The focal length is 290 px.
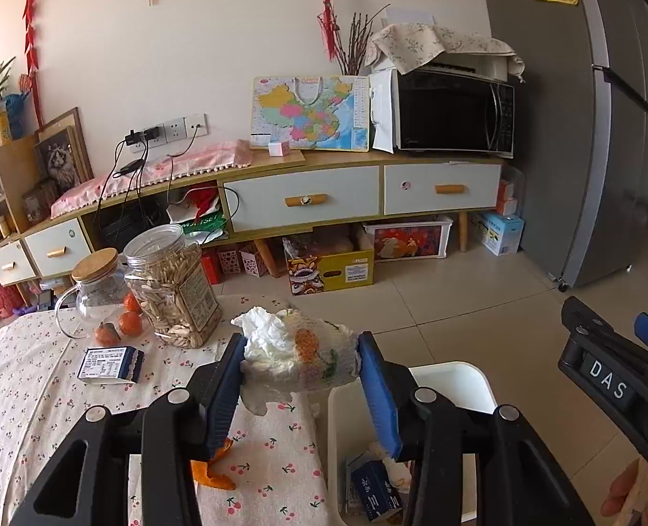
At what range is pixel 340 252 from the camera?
0.941 m

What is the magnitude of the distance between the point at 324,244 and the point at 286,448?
0.822 m

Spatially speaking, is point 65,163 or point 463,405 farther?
point 65,163

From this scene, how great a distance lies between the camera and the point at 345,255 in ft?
2.929

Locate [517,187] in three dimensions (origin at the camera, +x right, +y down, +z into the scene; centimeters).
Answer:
(79.1, -30.9, 96.7)

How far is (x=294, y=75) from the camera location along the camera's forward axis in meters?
0.877

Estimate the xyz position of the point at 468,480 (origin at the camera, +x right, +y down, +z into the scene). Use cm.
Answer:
(22.8, 32.5, 30.6)

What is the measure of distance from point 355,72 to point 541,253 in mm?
983

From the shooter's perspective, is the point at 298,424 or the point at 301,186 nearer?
the point at 298,424

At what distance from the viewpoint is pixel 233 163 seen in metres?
0.791

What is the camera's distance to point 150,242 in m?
0.312

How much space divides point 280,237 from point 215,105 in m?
0.557

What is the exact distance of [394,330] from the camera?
2.567 feet

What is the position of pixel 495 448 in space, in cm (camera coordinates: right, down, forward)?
(4.5, 4.7, 5.3)

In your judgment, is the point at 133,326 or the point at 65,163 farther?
the point at 65,163

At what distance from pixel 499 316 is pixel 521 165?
63.4 centimetres

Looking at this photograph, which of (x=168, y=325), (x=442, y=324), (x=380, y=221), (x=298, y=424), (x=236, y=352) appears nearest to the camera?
(x=236, y=352)

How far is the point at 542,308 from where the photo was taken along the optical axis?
2.545 feet

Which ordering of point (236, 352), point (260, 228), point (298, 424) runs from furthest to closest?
point (260, 228) > point (298, 424) > point (236, 352)

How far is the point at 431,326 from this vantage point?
783 mm

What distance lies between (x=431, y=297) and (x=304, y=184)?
52.9cm

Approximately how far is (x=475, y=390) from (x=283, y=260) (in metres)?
0.782

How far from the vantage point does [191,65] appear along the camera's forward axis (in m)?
0.800
